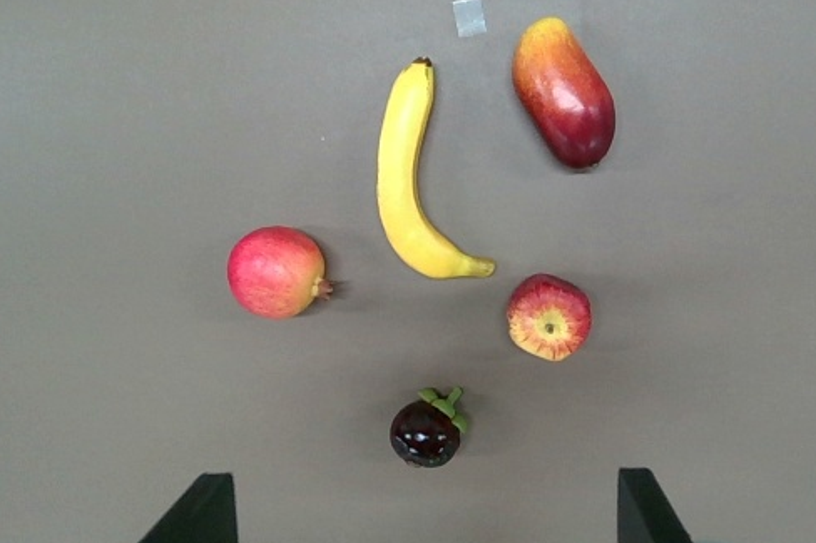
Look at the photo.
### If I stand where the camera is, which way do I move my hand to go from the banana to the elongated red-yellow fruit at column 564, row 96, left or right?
right

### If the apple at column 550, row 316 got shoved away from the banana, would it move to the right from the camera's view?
yes

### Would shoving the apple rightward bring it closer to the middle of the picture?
no

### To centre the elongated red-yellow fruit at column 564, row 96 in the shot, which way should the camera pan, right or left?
right

